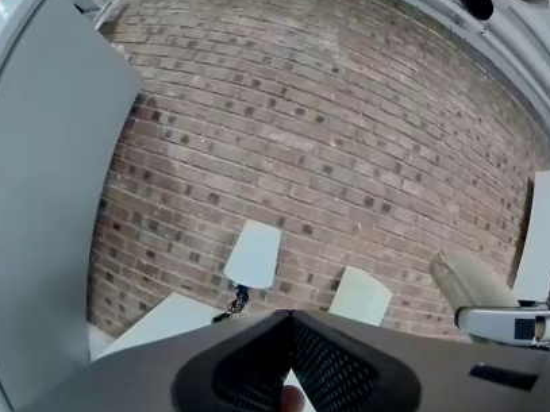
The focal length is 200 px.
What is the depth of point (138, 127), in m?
0.68
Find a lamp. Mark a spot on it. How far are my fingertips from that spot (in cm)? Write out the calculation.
Where the fingertips would meet: pixel (309, 303), depth ≈ 11.0 cm
Lamp: pixel (256, 257), depth ≈ 57.5 cm
Ahead = object depth - fingertip depth = 57.5 - 11.0 = 46.5 cm
Right of the fingertips ≈ -12.3 cm
Down from the fingertips ≈ 8.5 cm
Straight-line distance = sqrt(ahead^2 + right^2 + down^2) = sqrt(46.5^2 + (-12.3)^2 + 8.5^2) = 48.8 cm
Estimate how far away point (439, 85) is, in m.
0.81
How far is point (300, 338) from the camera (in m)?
0.10
